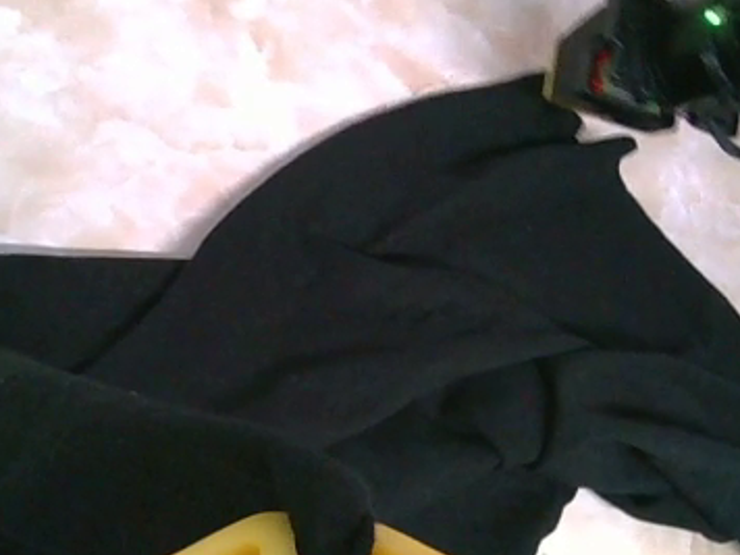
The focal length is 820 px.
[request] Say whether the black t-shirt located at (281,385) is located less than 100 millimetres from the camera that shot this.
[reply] No
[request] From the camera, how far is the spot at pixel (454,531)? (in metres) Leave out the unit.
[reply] 0.357
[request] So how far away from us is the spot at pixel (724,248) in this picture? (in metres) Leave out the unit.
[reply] 0.564
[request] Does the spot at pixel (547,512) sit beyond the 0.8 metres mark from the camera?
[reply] No
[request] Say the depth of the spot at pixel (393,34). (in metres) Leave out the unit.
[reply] 0.486
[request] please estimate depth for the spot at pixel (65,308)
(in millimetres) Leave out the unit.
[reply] 318
